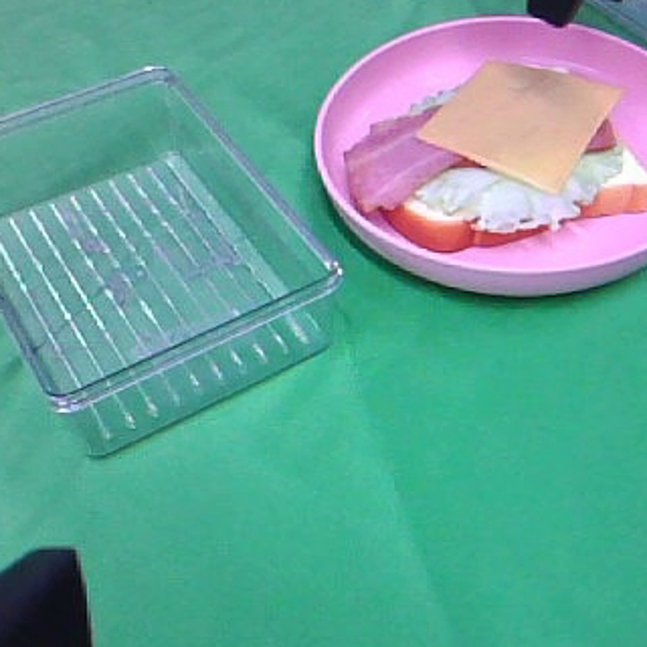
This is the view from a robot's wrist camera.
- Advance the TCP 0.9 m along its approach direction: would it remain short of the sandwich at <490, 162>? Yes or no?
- no
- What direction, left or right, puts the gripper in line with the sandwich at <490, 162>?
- right
